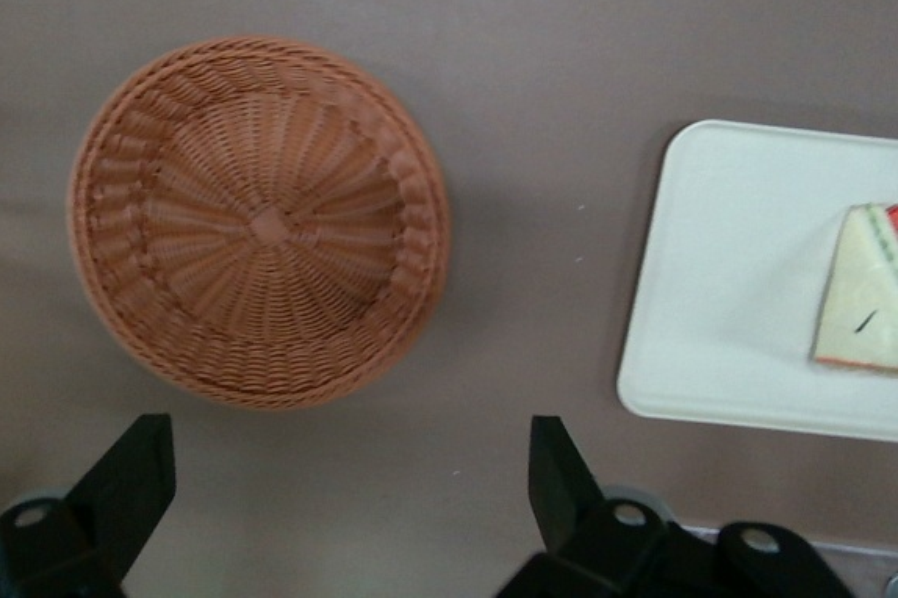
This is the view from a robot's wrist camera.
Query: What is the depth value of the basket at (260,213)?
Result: Its depth is about 50.3 cm.
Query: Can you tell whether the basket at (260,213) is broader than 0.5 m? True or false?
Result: False
